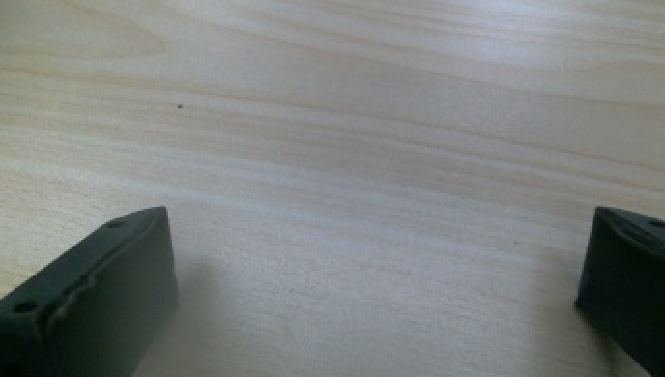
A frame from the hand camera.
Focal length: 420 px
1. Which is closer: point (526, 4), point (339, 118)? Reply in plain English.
Point (339, 118) sits closer.
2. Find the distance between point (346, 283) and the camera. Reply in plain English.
Around 10.0 cm.
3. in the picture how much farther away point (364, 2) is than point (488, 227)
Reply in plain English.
It's 3.8 cm farther away.
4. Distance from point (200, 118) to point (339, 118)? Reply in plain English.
approx 4.0 cm
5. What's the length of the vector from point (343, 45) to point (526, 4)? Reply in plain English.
Estimated: 6.6 cm.
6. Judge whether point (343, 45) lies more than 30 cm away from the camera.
no
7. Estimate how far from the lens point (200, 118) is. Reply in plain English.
The camera is 12.2 cm from point (200, 118).
